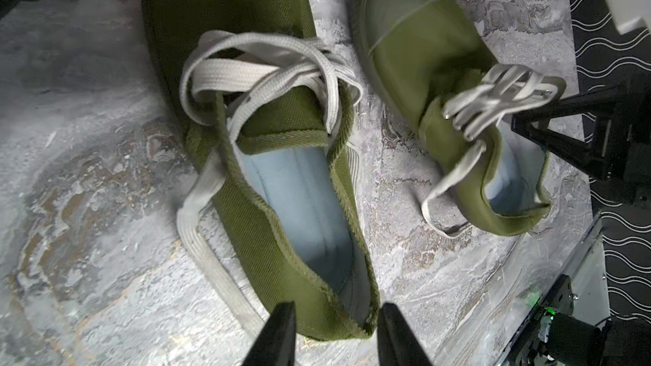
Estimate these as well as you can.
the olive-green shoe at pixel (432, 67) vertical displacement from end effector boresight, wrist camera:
Up: 0.034 metres
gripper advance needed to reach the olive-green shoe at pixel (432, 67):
0.177 metres
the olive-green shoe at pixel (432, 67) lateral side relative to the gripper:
Right
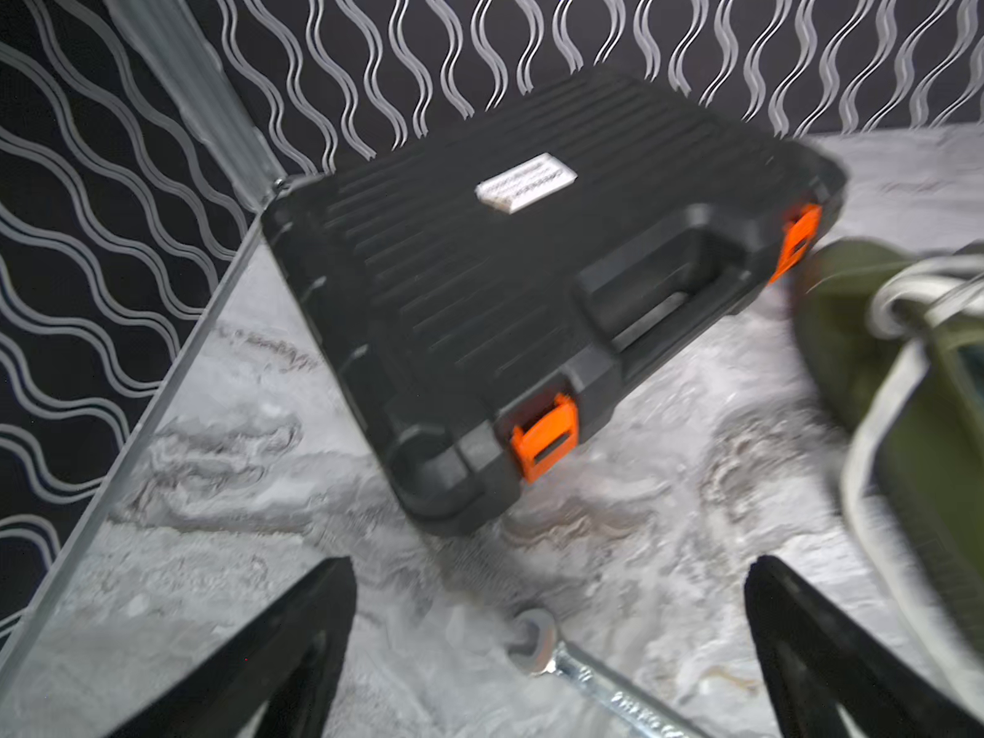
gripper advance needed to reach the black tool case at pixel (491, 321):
0.147 metres
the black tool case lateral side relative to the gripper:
Left
